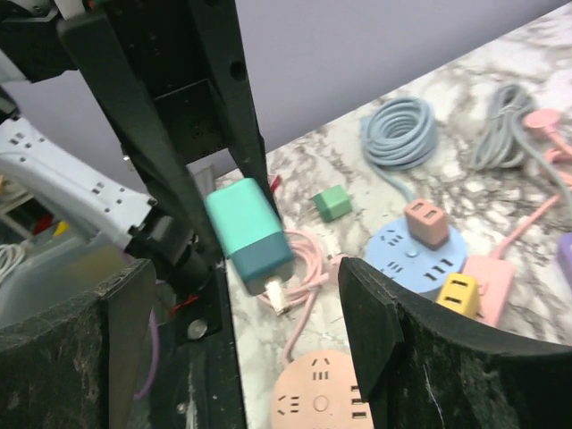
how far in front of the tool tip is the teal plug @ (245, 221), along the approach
2.7 cm

